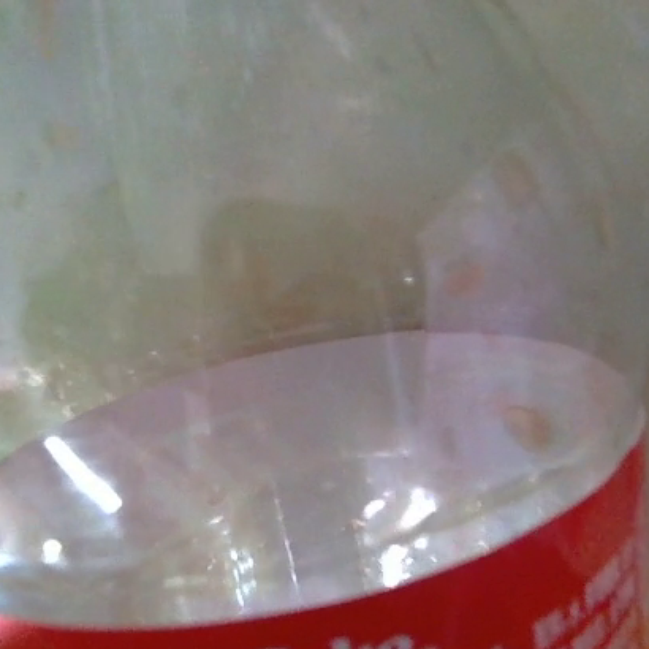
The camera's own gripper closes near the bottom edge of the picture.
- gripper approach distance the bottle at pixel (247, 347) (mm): 16
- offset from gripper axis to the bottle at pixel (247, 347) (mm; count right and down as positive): (-17, -38)
